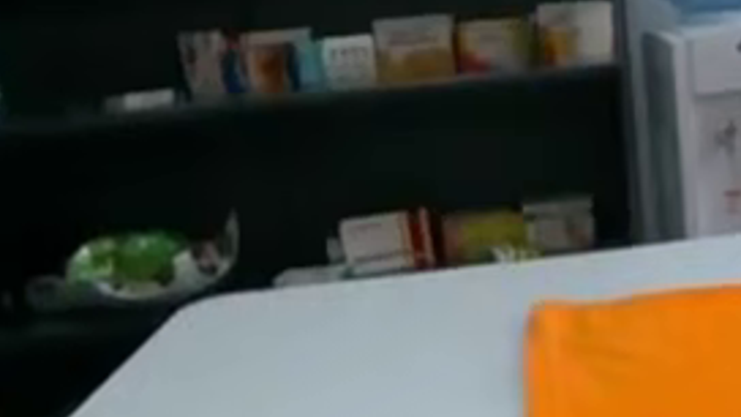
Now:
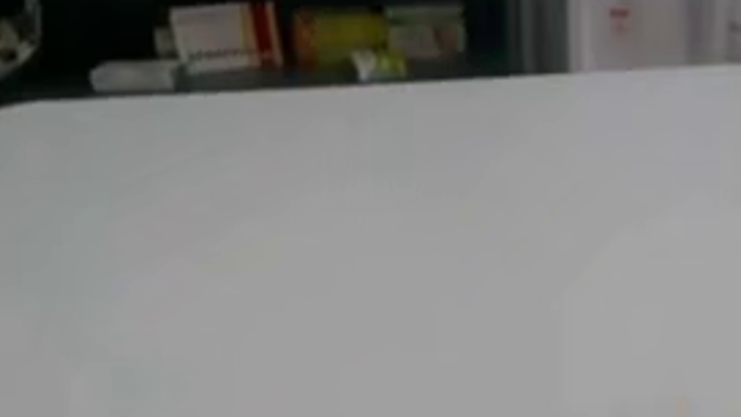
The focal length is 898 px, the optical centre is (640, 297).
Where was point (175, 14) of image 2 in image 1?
[344, 226]
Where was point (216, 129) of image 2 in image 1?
[359, 309]
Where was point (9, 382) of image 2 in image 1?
out of view
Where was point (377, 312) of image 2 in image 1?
out of view
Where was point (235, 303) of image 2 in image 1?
out of view
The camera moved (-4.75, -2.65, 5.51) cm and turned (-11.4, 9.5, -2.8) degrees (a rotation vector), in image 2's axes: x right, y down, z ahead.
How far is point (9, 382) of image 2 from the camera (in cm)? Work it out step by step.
Same point in image 1: out of view, so can't triangulate
Depth by eye ≈ 32.4 cm
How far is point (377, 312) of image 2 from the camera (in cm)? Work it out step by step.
Same point in image 1: out of view, so can't triangulate
Depth by eye ≈ 37.0 cm
